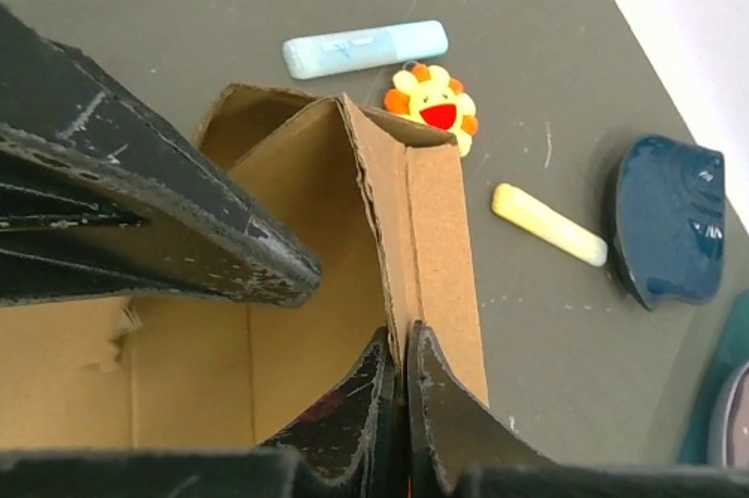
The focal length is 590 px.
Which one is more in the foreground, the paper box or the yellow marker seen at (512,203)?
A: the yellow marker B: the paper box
B
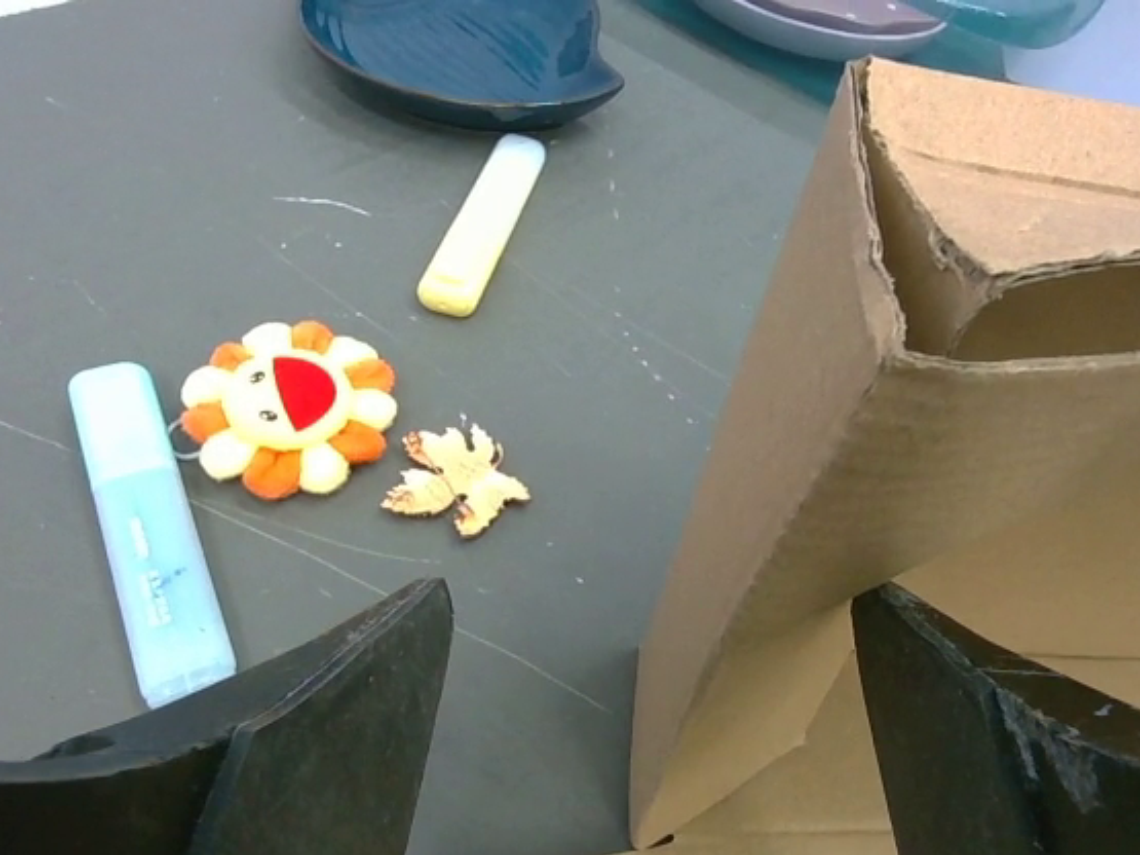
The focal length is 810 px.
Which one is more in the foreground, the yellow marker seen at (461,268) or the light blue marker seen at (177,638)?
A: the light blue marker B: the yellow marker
A
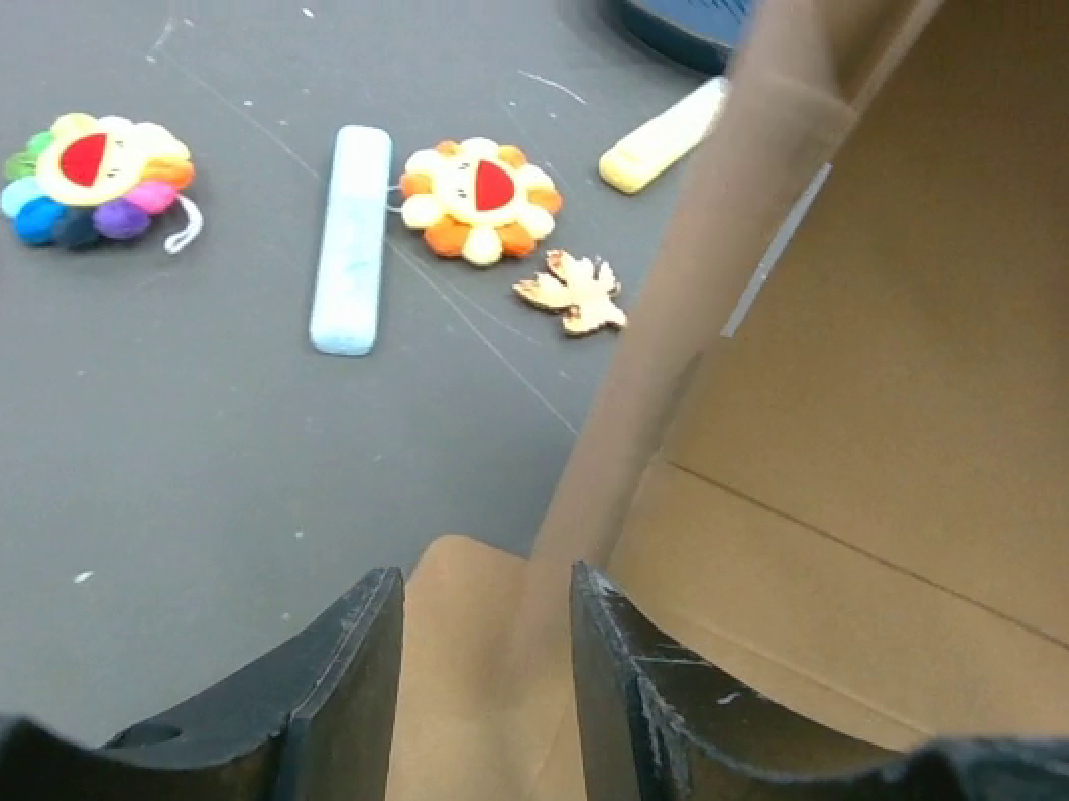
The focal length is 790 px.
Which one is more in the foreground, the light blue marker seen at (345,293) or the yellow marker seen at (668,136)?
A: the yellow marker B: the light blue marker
B
